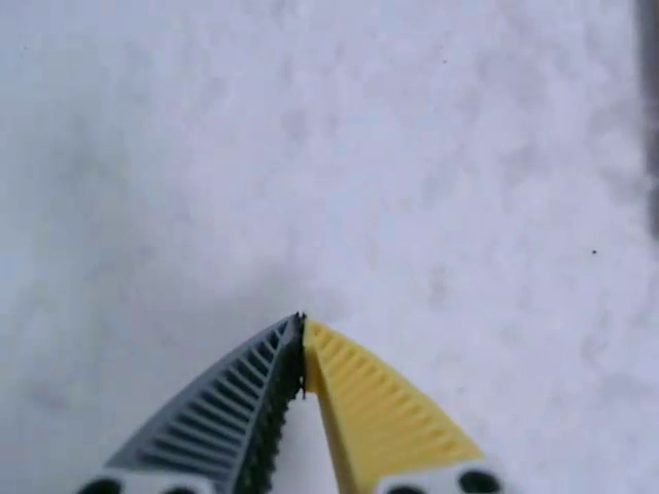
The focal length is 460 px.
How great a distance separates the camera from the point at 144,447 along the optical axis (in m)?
0.08

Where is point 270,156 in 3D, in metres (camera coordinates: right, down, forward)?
(-0.020, -0.030, 0.153)

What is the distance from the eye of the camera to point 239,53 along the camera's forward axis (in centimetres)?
16.1

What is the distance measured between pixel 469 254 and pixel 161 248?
3.87 inches

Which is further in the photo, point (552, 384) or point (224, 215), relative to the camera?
point (224, 215)

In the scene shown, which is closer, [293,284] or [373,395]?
[373,395]

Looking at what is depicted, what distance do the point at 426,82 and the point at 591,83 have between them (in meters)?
0.05

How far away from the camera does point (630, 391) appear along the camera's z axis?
0.13m

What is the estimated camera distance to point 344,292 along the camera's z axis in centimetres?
14.3

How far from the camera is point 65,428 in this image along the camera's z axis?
14.8 cm

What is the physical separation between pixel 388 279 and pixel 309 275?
0.081 ft

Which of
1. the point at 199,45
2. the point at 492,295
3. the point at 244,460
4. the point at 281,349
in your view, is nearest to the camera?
the point at 244,460

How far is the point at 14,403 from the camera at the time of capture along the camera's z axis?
152 millimetres

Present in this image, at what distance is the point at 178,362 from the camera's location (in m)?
0.15

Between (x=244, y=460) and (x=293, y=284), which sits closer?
(x=244, y=460)

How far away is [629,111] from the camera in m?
0.14

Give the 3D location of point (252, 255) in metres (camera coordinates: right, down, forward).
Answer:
(-0.025, 0.002, 0.149)

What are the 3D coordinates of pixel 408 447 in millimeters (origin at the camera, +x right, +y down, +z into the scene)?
(14, 36, 84)

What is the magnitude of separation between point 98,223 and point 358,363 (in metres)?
0.10

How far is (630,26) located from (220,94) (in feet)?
0.43

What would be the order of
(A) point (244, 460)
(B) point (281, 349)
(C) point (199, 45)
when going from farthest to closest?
(C) point (199, 45) > (B) point (281, 349) > (A) point (244, 460)

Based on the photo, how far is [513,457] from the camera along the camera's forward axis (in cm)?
13.0

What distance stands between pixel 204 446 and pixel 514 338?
91mm
